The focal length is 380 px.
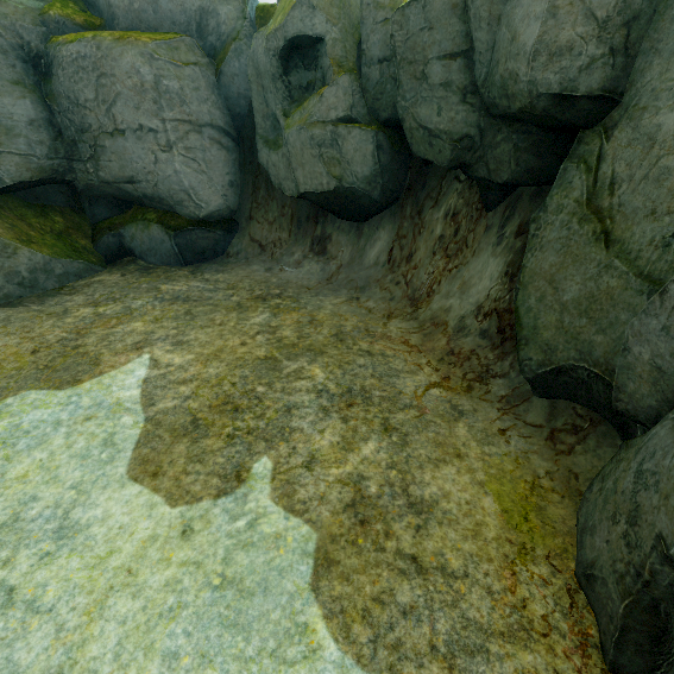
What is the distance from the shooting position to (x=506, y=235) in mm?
7459

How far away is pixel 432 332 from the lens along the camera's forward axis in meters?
8.10

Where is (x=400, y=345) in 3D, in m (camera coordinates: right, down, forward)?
(1.33, 0.18, 7.93)

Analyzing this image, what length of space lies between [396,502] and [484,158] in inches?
246

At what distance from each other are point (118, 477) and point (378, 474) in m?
3.51

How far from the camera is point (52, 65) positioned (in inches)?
406

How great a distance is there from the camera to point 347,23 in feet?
28.3

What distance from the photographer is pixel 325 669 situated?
3.34m

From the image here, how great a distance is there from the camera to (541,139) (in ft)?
20.4

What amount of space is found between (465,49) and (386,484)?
23.7 feet

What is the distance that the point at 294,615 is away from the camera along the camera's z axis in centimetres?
372

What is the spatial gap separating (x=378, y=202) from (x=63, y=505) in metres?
8.64

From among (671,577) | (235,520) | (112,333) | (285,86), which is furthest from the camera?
(285,86)

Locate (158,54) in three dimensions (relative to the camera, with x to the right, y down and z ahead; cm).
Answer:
(-456, -725, 993)

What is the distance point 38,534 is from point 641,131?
873cm

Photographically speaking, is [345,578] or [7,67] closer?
[345,578]

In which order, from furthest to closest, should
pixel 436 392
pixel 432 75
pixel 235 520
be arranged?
pixel 432 75 → pixel 436 392 → pixel 235 520

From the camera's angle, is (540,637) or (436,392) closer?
(540,637)

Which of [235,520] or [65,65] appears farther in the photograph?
[65,65]

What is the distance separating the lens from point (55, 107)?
10755 millimetres

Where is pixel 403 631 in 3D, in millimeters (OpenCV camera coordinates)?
(631, 2780, 3553)

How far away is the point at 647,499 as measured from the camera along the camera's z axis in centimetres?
279

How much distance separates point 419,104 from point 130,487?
27.0 ft
